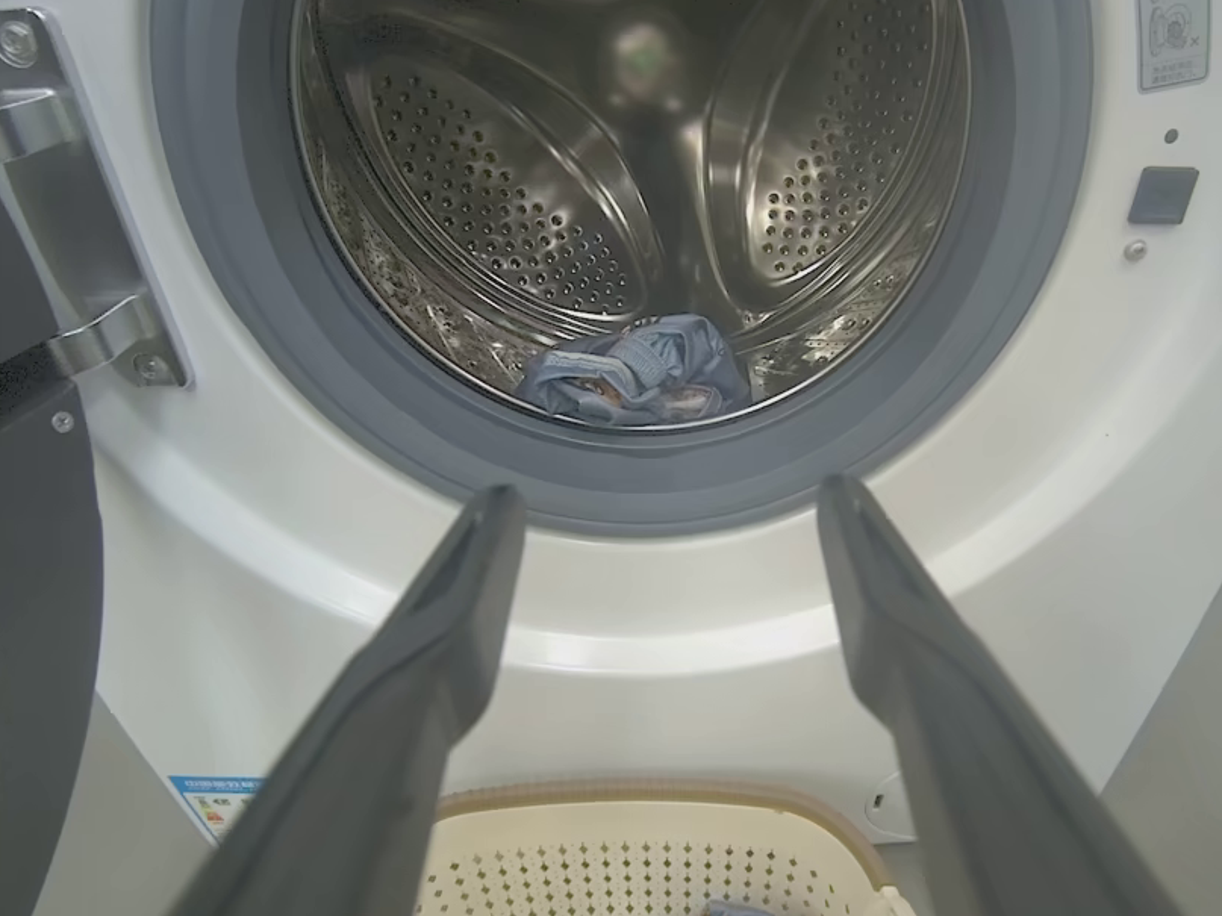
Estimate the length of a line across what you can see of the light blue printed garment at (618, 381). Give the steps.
Actual size ~ 11.8 cm
Edges: (527, 402), (731, 357)
Apparent size = sqrt((731 - 527)**2 + (402 - 357)**2) = 209 px
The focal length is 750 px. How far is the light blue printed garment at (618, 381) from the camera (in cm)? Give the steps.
Distance = focal length * actual size / apparent size = 750 * 11.8 / 209 = 42.3 cm
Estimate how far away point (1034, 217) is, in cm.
27.6
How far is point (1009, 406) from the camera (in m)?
0.324
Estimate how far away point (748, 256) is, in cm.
62.6
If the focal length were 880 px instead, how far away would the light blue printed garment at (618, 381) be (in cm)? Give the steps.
Distance = focal length * actual size / apparent size = 880 * 11.8 / 209 = 49.7 cm
